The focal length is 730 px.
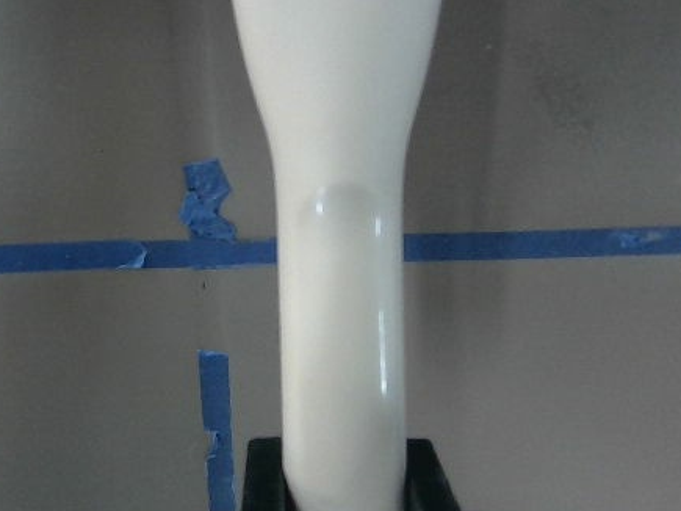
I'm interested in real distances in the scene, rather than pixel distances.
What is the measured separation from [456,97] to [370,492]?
122 millimetres

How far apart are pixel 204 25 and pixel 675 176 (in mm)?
150

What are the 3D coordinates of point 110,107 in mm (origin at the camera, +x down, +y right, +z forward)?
(-43, -66, 203)

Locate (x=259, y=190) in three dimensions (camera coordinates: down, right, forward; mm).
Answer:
(-20, -25, 219)

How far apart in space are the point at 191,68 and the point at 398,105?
0.093 m

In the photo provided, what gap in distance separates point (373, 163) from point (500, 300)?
0.130 m

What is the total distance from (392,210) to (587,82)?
0.112m

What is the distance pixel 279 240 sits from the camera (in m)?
0.136

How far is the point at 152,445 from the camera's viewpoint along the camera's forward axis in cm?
25.9

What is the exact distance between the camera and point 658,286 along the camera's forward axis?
249mm

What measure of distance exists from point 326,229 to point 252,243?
4.04 inches

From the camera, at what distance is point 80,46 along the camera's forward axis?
0.195m

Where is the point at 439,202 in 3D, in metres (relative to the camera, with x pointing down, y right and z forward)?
(-0.016, 0.030, 0.227)

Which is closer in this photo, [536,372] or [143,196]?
[143,196]

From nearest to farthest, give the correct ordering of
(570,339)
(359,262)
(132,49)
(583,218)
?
1. (359,262)
2. (132,49)
3. (583,218)
4. (570,339)

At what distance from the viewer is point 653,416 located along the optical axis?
0.900ft

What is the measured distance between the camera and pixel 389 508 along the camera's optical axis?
138 mm

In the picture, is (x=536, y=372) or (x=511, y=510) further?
(x=511, y=510)

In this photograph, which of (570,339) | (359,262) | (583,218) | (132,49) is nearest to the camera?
(359,262)

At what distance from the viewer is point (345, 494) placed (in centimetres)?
13.3

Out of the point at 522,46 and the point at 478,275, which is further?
the point at 478,275

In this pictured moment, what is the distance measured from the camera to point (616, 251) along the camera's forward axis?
24.2 centimetres

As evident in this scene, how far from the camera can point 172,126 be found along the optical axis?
0.681 ft
